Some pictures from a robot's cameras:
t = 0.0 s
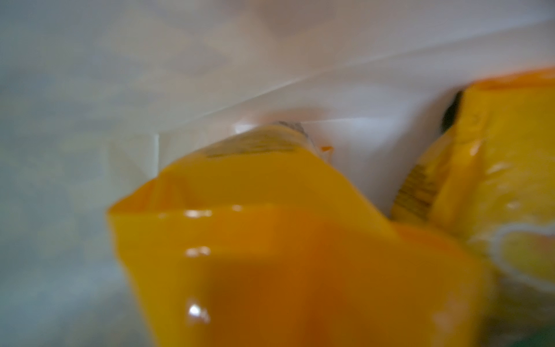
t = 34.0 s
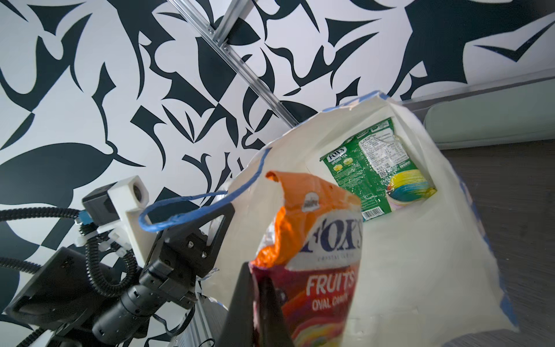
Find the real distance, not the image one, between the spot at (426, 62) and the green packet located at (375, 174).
About 27.5cm.
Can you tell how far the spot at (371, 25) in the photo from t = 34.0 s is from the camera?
About 39.6cm.
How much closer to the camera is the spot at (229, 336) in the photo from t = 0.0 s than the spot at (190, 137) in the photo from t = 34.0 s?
59.8cm.
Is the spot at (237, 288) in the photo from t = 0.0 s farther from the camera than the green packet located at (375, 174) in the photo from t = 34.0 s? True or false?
False.
